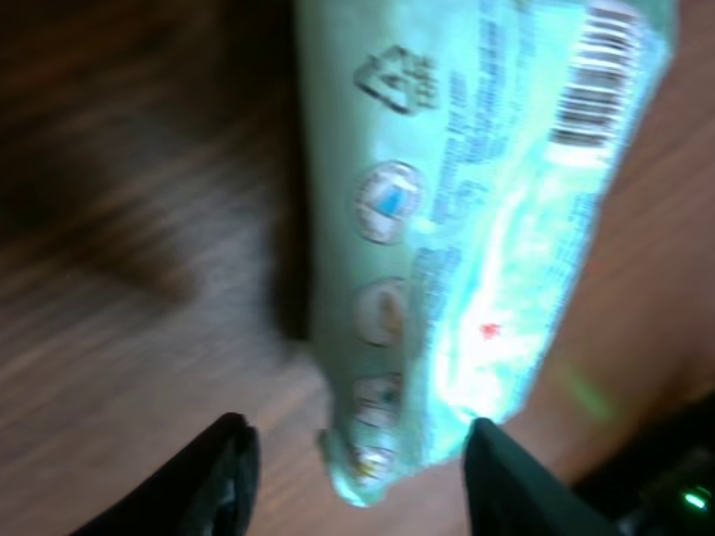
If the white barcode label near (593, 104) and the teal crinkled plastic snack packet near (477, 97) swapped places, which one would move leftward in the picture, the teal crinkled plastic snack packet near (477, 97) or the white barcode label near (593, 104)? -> The white barcode label
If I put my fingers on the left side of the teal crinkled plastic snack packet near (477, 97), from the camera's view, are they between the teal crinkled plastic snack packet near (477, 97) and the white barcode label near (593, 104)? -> No
